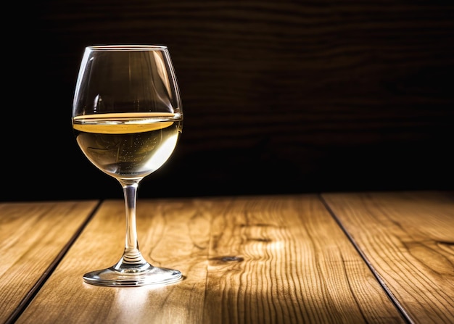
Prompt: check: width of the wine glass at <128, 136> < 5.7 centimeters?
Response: no

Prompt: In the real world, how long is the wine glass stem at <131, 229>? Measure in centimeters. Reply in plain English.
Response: I'd say 6.9 centimeters.

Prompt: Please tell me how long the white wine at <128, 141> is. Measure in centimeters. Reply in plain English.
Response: Estimated 7.6 centimeters.

